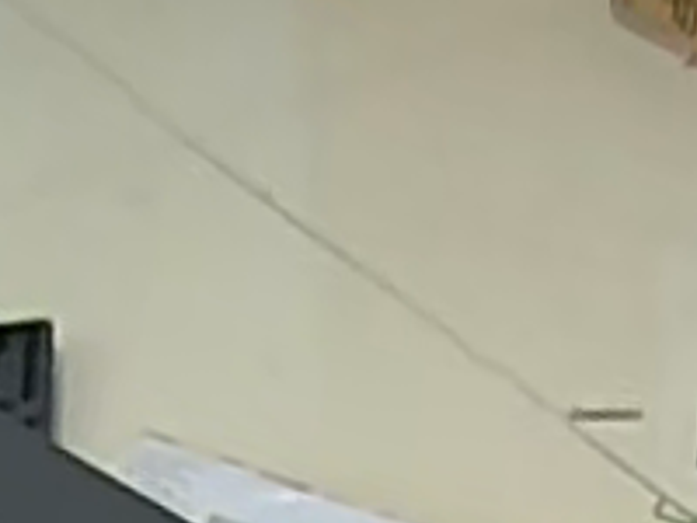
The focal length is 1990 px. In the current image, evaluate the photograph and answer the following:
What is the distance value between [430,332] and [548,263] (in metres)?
0.121

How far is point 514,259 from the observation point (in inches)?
68.96

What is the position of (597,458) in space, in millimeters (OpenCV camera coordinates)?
(200, 158, 1594)

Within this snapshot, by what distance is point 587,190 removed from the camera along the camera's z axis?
1.826m

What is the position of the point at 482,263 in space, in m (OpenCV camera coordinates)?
(0.118, 0.002, 1.757)

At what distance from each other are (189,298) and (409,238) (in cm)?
25.0

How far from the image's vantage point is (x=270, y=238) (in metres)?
1.877

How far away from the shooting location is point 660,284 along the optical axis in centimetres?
170.0

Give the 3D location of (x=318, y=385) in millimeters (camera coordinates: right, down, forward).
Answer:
(-25, 107, 1739)

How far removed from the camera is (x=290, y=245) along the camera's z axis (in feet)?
6.080

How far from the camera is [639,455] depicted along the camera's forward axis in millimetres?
1573

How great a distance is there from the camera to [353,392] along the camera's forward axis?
5.649ft

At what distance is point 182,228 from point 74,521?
4.868ft

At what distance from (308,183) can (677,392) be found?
0.466 meters

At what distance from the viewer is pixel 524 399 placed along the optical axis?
5.297 ft

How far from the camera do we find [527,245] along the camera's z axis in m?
1.764

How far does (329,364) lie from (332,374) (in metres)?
0.011

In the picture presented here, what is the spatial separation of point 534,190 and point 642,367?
300 mm
